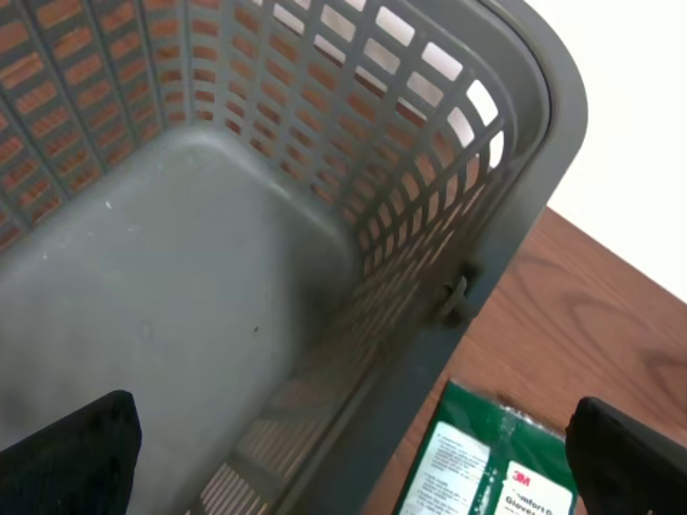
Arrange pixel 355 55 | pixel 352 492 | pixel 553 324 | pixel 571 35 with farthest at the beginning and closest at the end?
1. pixel 553 324
2. pixel 571 35
3. pixel 355 55
4. pixel 352 492

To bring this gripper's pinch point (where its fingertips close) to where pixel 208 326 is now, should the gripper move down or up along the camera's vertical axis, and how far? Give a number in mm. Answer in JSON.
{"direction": "down", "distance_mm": 24}

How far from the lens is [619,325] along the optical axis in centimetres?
52.5

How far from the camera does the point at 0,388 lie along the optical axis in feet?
1.120

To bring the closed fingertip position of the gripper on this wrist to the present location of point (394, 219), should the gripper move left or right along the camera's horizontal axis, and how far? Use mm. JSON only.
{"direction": "right", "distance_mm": 39}

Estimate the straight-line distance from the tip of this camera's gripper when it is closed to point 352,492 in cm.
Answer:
5.3

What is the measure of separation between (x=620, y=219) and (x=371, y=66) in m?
0.385

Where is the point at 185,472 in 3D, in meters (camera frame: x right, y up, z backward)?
(-0.118, -0.160, -0.346)

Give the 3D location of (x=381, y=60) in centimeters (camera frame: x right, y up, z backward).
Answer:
(2.4, 12.6, -29.6)

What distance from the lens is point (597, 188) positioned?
51.4 centimetres

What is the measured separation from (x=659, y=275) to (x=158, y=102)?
0.587m

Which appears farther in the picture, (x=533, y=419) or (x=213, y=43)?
(x=533, y=419)

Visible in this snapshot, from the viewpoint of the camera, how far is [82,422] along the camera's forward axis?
78mm

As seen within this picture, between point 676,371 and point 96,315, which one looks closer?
point 96,315

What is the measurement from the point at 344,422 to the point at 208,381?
0.256 meters

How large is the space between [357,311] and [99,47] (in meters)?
0.251

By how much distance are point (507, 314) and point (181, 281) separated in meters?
0.332

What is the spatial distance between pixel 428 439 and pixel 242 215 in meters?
0.266

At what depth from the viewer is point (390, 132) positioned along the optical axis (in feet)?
1.101

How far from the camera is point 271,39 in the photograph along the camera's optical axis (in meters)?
0.338

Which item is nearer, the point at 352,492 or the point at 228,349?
the point at 352,492

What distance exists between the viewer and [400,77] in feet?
0.969

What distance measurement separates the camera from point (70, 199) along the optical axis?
38.6cm

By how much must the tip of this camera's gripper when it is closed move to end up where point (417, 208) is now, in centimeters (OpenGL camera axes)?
(5.3, 7.0, -24.7)

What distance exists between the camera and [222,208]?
1.430 feet

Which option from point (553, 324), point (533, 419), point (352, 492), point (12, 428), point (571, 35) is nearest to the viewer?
point (352, 492)

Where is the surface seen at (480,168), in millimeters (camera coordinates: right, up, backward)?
(77, 50, -260)
